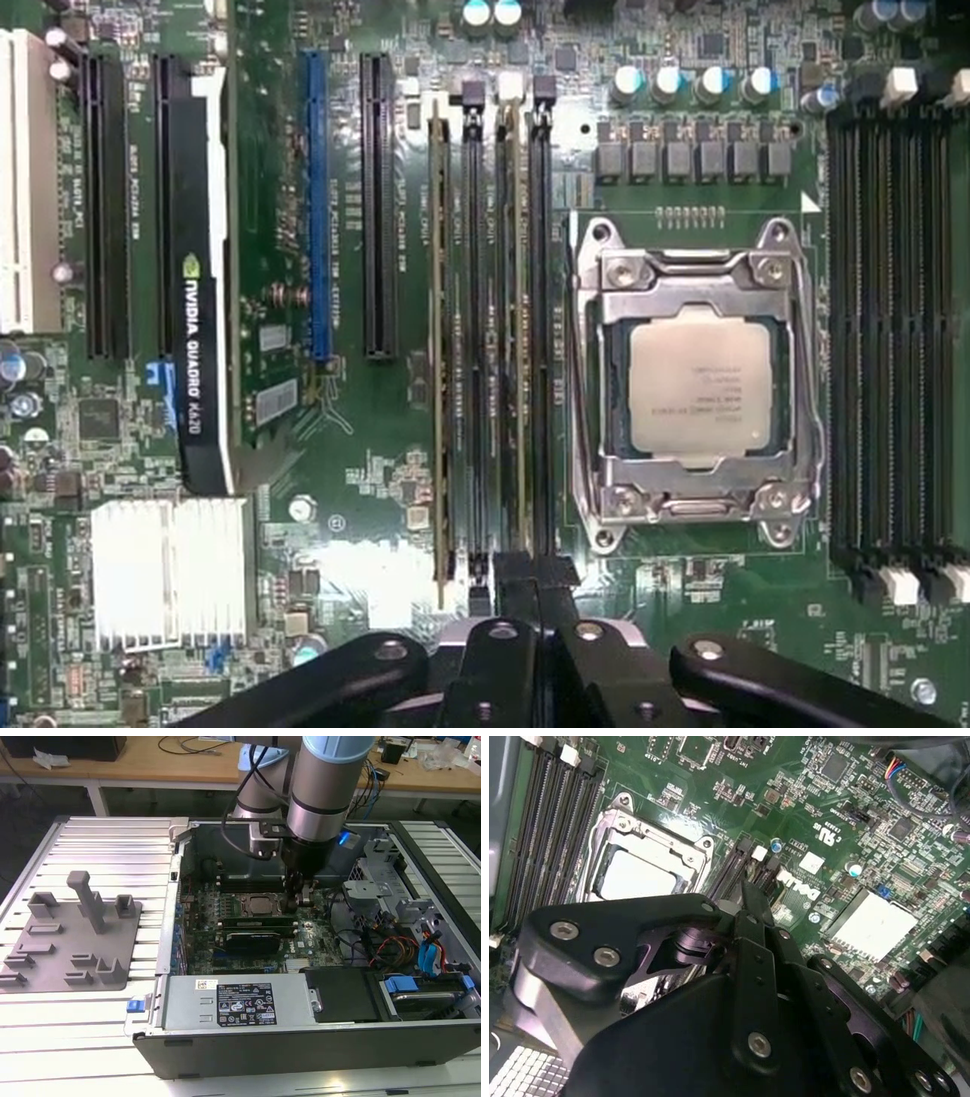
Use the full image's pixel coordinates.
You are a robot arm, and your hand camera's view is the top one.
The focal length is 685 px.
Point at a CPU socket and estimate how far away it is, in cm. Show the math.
Position in the image: (697, 386)
Edges: (691, 249), (699, 519)
Apparent size = √((699 - 691)² + (519 - 249)²) = 270 px
Real size ≈ 8.3 cm
Depth = focal length × real size / apparent size = 685 × 8.3 / 270 = 21.1 cm
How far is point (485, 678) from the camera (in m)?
0.10
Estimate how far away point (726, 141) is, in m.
0.21
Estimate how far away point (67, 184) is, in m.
0.20
